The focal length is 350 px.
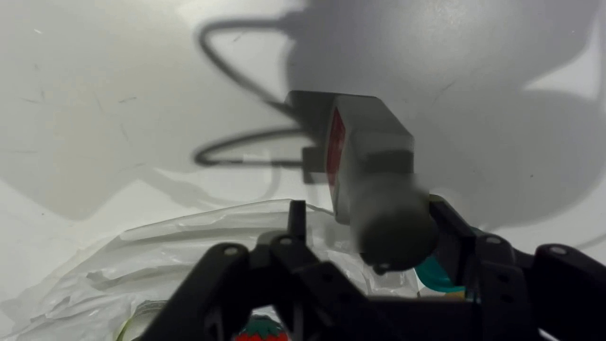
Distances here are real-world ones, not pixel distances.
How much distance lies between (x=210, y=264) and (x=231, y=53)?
0.466 ft

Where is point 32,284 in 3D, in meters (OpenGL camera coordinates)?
(-0.228, -0.094, -0.292)

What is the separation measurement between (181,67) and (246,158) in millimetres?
72

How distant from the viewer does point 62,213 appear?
0.259 metres

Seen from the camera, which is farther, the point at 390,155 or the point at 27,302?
the point at 27,302

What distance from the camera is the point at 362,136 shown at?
0.544 ft

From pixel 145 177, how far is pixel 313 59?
14.3cm

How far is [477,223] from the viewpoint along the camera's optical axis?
27.9 cm

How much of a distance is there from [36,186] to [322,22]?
0.747 ft

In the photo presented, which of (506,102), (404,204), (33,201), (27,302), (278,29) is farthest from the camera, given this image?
(27,302)

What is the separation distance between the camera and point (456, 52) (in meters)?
0.212

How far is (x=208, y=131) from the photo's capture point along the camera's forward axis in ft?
0.760

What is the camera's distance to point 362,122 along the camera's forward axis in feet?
0.580

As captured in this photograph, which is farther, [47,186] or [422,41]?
[47,186]

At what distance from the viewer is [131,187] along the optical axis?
0.821ft

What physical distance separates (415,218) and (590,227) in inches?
9.77

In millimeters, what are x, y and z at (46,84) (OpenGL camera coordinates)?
(-158, 54, -213)

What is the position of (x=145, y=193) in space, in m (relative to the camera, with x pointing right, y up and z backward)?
(-0.116, -0.015, -0.253)

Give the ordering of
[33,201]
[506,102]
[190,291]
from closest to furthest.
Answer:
[190,291] < [506,102] < [33,201]

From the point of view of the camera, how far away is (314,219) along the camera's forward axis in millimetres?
258

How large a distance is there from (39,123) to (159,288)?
0.133m

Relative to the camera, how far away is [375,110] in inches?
7.79

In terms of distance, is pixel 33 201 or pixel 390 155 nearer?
pixel 390 155
